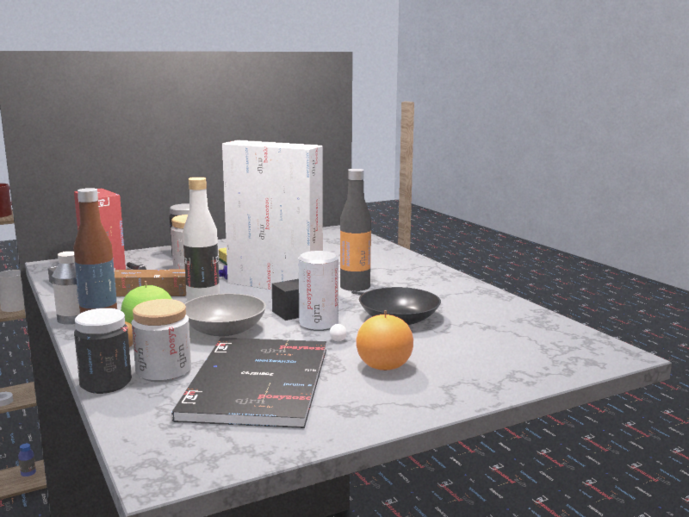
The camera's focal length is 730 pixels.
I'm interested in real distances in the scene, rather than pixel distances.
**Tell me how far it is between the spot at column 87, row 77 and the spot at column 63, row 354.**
approx. 2.3 feet

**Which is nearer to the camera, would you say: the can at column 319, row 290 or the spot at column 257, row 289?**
the can at column 319, row 290

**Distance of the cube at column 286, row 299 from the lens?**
approx. 4.1 feet

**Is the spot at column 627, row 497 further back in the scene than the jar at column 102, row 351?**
yes

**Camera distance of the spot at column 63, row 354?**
approx. 3.7 feet

